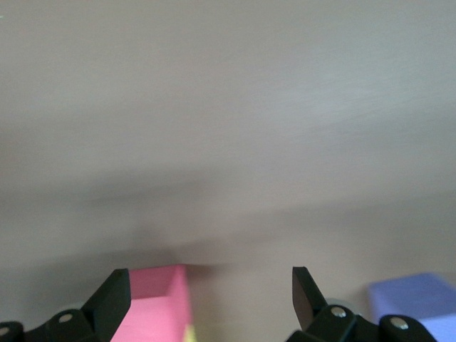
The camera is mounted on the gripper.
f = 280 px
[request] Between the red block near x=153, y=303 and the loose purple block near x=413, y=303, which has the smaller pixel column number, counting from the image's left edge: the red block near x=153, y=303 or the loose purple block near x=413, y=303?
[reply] the red block
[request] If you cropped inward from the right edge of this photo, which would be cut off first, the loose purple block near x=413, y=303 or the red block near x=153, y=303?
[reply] the loose purple block
